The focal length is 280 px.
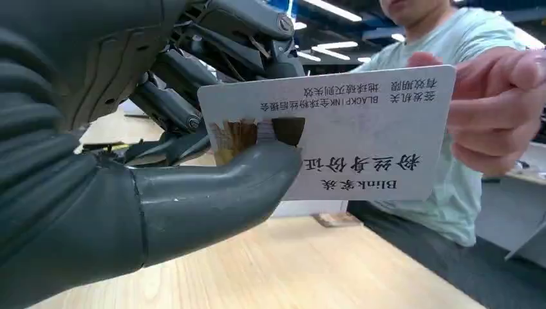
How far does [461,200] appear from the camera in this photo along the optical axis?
2.304ft

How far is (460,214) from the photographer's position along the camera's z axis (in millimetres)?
723

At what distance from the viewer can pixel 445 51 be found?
576 mm

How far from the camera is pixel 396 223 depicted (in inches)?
30.72
